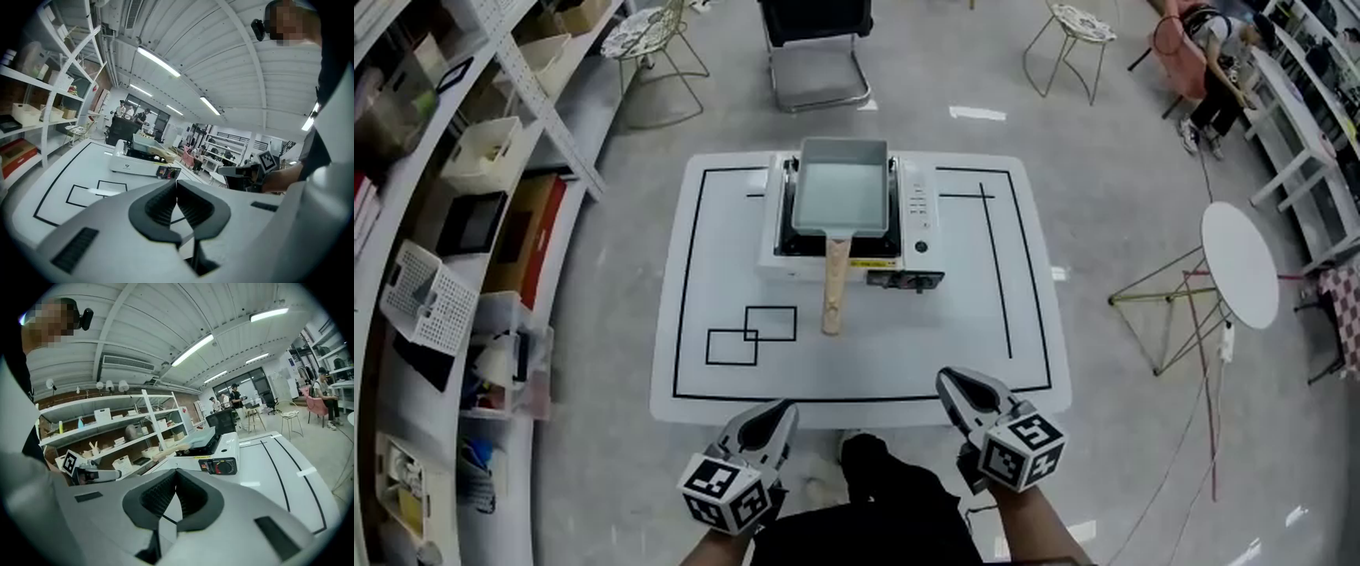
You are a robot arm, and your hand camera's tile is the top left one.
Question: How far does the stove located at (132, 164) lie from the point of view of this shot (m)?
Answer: Maybe 0.303 metres.

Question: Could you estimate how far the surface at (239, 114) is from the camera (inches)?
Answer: 106.8 inches from the camera.

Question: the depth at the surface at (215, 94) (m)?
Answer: The surface at (215, 94) sits about 2.484 metres away.

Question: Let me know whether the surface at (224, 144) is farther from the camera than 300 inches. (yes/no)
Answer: No

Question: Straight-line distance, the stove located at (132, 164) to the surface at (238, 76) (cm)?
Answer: That's roughly 251.4 centimetres.

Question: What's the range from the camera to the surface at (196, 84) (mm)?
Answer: About 2384 millimetres.

